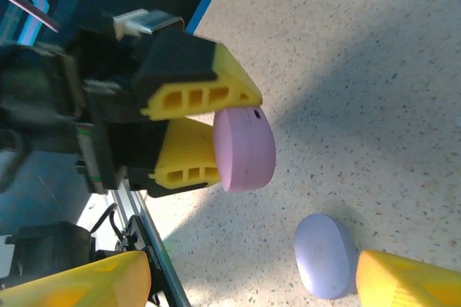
- If I'm the end effector, what's the offset to the pink charging case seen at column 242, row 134 from my fingertips? Report lengths in metres.
= left by 0.004, then up by 0.016, then forward by 0.068
